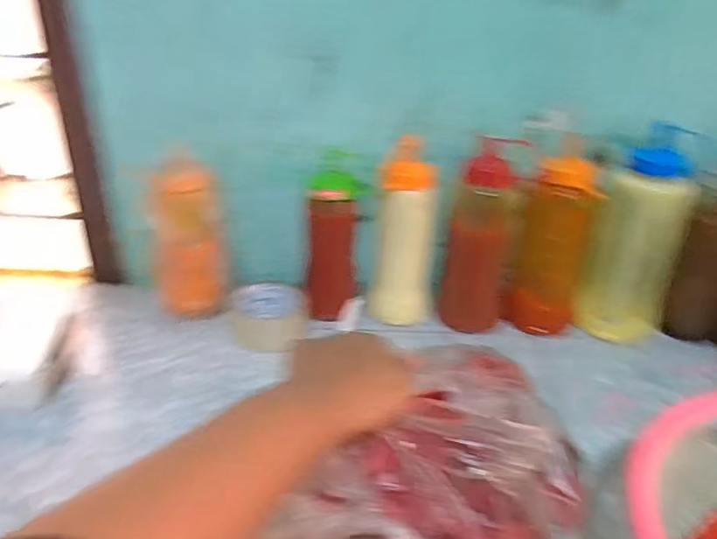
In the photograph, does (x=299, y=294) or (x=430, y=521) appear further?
(x=299, y=294)

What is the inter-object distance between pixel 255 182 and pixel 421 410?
0.406 metres

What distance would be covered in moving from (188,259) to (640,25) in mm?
567

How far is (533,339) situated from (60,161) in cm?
64.3

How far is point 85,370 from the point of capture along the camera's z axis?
1.912 ft

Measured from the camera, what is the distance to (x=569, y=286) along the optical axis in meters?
0.668

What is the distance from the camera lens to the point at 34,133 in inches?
27.42

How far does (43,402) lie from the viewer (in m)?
0.539

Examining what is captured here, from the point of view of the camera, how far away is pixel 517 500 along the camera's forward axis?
0.363 meters

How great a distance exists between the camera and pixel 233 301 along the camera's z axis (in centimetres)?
68.5

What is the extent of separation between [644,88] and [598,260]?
0.200 meters

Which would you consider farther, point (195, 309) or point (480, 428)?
point (195, 309)

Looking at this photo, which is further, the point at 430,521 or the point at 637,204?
the point at 637,204

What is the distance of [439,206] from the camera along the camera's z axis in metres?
0.655

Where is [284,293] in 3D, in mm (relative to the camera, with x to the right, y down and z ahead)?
(-91, 29, 680)

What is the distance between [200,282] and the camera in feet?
2.167

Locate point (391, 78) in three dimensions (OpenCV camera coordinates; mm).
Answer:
(36, -208, 605)

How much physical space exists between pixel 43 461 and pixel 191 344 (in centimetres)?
18.9

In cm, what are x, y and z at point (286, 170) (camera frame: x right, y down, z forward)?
(-8.8, -12.1, 67.5)

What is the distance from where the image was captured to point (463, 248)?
667 millimetres

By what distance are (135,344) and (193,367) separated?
7.9cm
